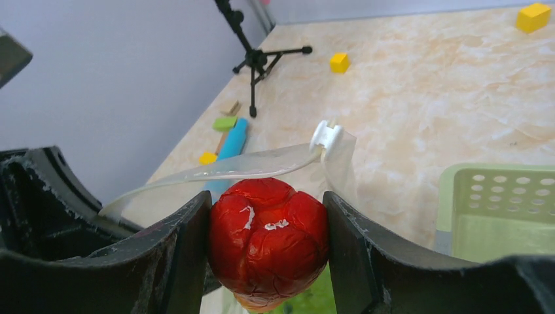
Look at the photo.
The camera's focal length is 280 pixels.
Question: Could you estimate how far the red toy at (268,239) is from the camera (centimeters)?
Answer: 10.9 cm.

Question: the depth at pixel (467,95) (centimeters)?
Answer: 37.8 cm.

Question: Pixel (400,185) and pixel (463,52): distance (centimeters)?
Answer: 24.9 cm.

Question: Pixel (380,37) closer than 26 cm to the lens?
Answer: No.

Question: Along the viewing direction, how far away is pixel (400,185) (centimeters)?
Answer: 34.4 cm.

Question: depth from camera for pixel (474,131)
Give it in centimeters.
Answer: 34.4 cm.

